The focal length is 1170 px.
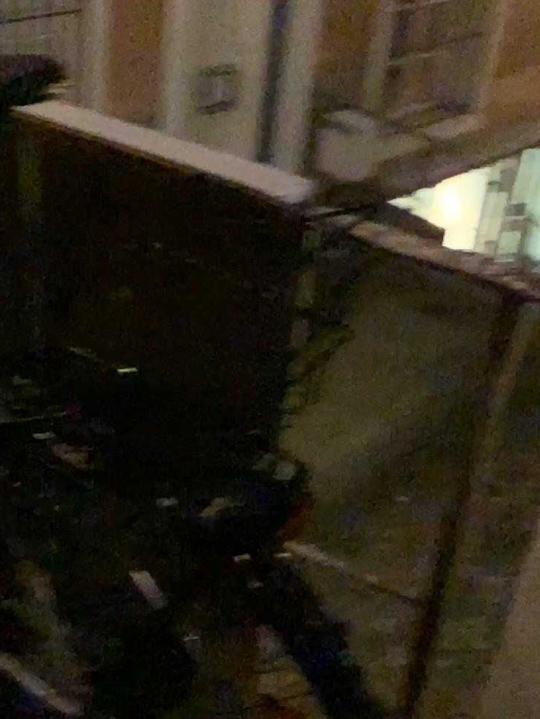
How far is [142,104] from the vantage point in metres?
1.41

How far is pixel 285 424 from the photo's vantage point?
1199 mm

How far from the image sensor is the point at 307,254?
4.30ft

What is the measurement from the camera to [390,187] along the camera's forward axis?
1.22 meters

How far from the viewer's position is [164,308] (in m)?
1.50

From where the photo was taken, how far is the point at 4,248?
1.57 metres
